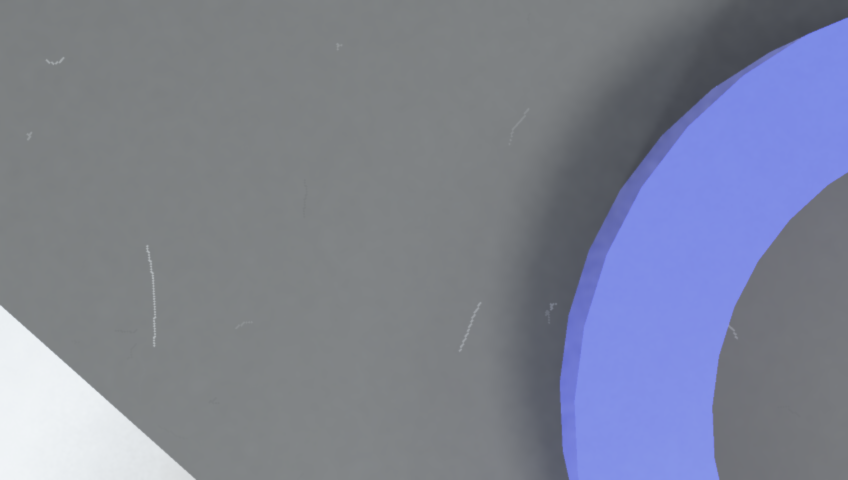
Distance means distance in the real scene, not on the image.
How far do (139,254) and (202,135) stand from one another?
19 millimetres

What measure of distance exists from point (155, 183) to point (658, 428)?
0.260 ft

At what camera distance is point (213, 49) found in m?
0.24

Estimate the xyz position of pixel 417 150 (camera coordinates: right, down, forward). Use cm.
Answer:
(-0.1, -1.3, 24.6)

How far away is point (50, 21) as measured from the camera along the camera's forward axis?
24.5 cm

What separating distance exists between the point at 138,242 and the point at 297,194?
2.4 cm

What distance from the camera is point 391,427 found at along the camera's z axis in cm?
24.6

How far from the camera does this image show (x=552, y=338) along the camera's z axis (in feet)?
0.81

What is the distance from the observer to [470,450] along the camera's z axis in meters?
0.25

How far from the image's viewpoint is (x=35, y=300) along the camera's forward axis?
0.25 meters

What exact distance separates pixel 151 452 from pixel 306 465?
0.29 metres

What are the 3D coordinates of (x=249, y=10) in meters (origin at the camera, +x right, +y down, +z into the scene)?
(-0.025, -0.033, 0.245)

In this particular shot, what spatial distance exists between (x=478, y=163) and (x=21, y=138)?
65 mm

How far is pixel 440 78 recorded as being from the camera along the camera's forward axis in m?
0.25

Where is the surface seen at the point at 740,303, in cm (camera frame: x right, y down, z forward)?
(4.5, 0.9, 24.6)

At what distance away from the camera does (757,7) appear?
245 millimetres

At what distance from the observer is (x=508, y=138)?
0.806 feet
